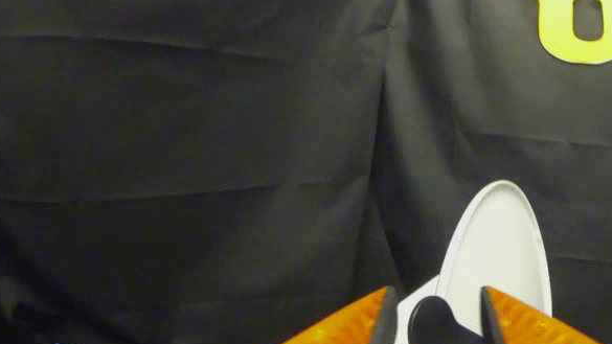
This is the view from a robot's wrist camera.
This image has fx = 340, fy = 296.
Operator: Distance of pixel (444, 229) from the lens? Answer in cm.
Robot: That's 99.1 centimetres.
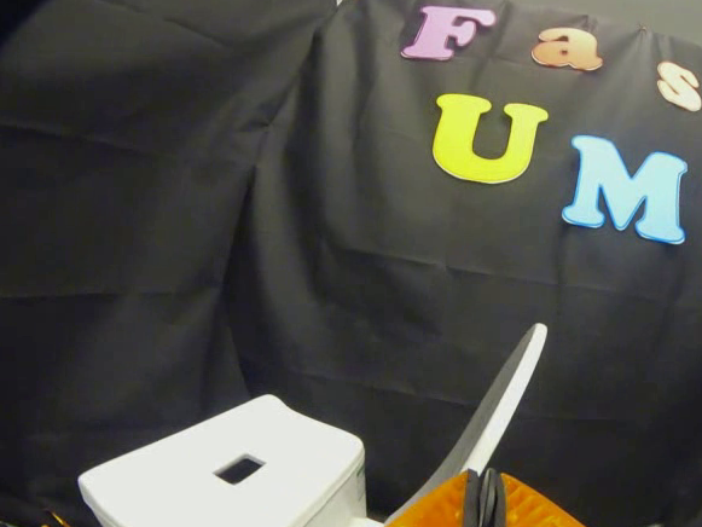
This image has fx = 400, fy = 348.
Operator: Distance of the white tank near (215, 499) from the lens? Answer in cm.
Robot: That's 29.5 centimetres.
